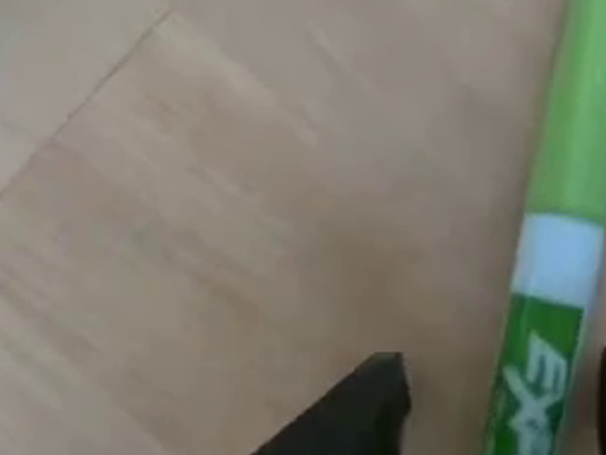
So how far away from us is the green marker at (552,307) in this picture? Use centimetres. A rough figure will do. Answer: 9 centimetres
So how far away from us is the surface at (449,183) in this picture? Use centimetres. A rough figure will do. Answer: 10 centimetres
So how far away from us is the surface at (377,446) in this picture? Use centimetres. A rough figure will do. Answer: 8 centimetres
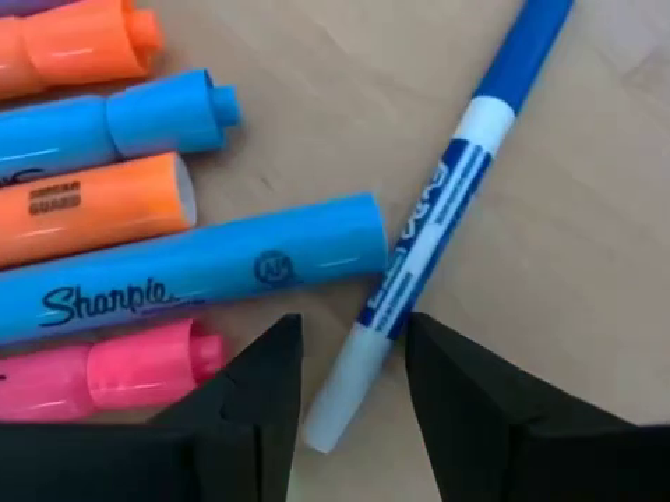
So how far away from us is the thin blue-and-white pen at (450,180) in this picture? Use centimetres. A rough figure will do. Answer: 10 centimetres
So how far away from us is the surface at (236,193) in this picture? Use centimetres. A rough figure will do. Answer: 11 centimetres
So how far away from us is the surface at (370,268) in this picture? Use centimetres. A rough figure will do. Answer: 9 centimetres
